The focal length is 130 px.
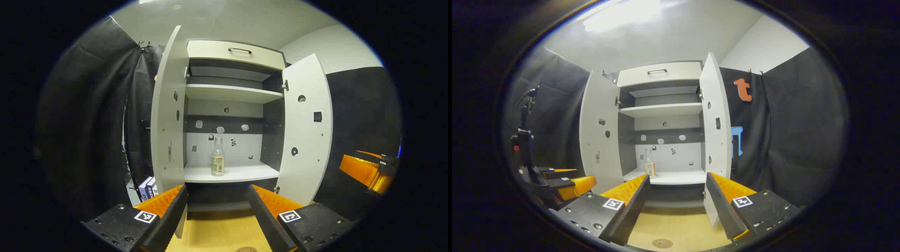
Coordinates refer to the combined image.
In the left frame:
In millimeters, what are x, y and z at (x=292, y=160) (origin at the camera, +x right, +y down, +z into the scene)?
(293, 160, 443)

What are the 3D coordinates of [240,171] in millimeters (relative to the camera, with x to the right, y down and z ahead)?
(88, 265, 598)

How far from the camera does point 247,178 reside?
50.2 cm

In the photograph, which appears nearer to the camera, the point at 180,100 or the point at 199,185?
the point at 180,100

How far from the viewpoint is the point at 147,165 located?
2.342 feet

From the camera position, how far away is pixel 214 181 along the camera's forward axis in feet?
1.572

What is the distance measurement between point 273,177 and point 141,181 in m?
0.877

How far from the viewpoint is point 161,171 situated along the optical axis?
8.33 inches

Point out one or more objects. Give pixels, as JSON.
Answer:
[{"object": "wooden table", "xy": [218, 231]}, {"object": "clear bottle", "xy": [217, 157]}]

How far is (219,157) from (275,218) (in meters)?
0.459

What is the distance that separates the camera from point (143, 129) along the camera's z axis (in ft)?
2.338

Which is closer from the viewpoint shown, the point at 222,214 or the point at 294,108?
the point at 294,108

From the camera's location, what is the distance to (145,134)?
2.348 feet

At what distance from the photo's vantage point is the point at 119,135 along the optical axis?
58.5 centimetres

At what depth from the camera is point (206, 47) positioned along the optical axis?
466mm

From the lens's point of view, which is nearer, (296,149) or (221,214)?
(296,149)

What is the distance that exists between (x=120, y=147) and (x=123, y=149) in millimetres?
52

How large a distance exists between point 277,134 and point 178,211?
61.2cm
